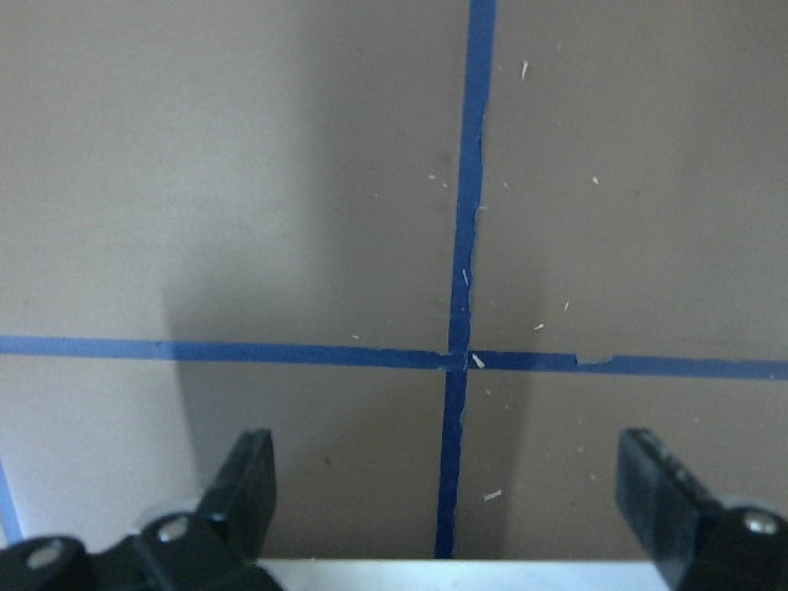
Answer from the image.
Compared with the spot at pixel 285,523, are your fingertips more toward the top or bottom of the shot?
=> top
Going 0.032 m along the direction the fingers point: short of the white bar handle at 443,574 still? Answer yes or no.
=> yes
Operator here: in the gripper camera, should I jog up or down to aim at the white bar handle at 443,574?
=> down
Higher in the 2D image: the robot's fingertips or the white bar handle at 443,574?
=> the robot's fingertips
